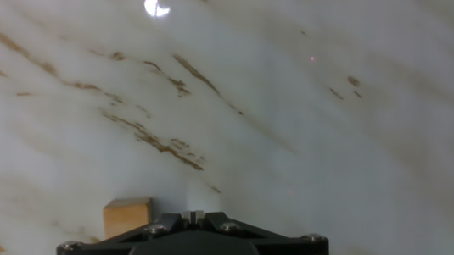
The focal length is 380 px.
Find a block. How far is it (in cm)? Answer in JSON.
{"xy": [127, 216], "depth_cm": 25.5}
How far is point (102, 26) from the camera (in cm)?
29.2
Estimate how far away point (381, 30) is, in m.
0.296
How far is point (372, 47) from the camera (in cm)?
29.5
